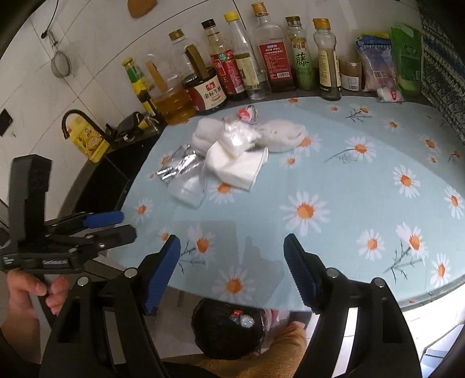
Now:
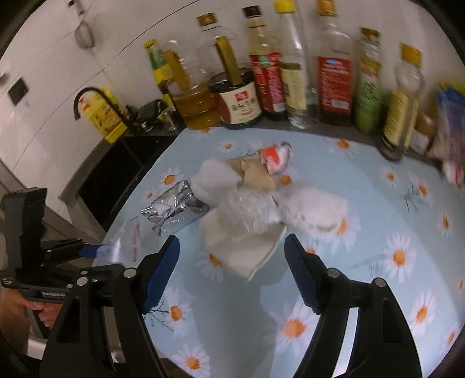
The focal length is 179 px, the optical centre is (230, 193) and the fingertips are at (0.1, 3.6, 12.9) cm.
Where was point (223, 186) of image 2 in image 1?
[217, 130]
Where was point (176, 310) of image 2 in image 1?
[202, 242]
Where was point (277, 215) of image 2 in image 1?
[258, 134]
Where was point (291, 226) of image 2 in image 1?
[270, 140]
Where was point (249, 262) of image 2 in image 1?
[249, 170]
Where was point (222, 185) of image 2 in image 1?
[216, 130]
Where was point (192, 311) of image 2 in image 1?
[217, 236]
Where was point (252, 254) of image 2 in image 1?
[250, 163]
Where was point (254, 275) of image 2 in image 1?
[256, 179]
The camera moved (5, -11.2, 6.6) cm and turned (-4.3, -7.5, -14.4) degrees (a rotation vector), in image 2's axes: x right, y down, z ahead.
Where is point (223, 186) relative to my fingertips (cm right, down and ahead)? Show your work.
Match in image 1: (217, 130)
Lens distortion: small
Corrected for the turn = (217, 130) rotated by (4.3, 7.5, 14.4) degrees = (259, 116)
Shift in y = 116 - 186 = -70 px
Pixels from centre = 116 - 193 = -77 px
Depth = (focal length · move down - pixels from centre · move ahead) / shift = (179 · (-11.2) - (-77) · 6.6) / (-70) = (-2004.8 - (-508.2)) / (-70) = -1496.6 / (-70) = 21.4 cm
Right of the camera = (x - centre x) · depth / focal length = (223 - 230) · 21.4 / 179 = -0.8 cm
Down from the camera = (y - centre y) · depth / focal length = (186 - 193) · 21.4 / 179 = -0.8 cm
Offset = (right, down, depth) - fingertips = (-0.8, -0.8, 21.4) - (0.1, 3.6, 12.9) = (-0.9, -4.4, 8.5) cm
Between the fingers? no
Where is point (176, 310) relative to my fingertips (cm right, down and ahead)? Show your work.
Match in image 1: (202, 242)
Lens distortion: too large to triangulate
Estimated depth ≈ 19.2 cm
Right of the camera ≈ -7.2 cm
Down from the camera ≈ 15.7 cm
Offset = (right, down, depth) - fingertips = (-7.2, 15.7, 19.2) - (0.1, 3.6, 12.9) = (-7.3, 12.1, 6.3) cm
Between the fingers? no
